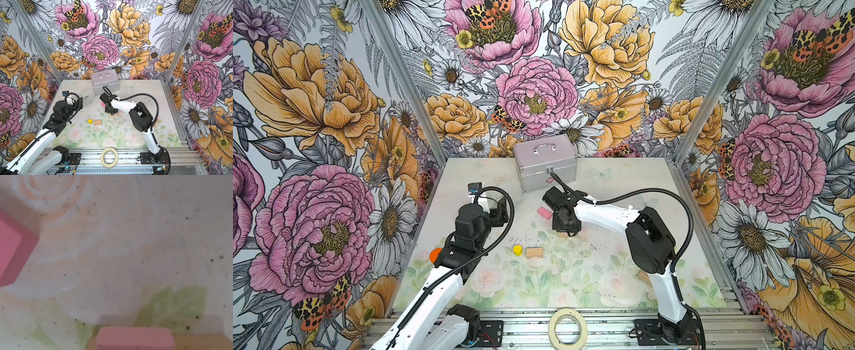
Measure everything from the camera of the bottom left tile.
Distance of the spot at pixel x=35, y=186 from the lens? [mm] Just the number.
114
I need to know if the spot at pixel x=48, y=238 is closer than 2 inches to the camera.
No
